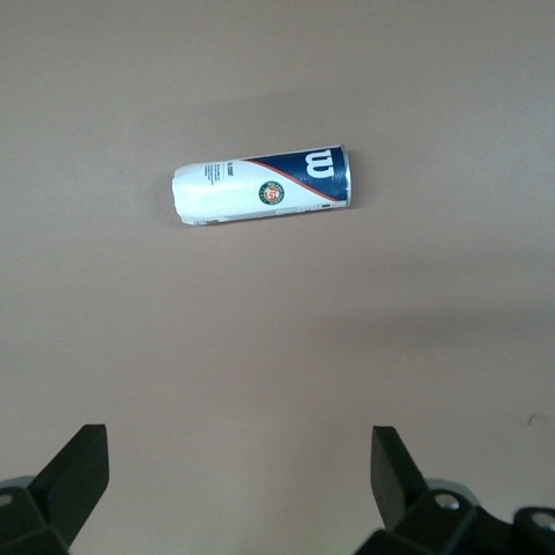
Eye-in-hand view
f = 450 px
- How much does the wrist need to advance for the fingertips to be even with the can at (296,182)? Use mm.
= 370
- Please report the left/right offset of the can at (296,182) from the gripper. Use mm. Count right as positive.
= 42
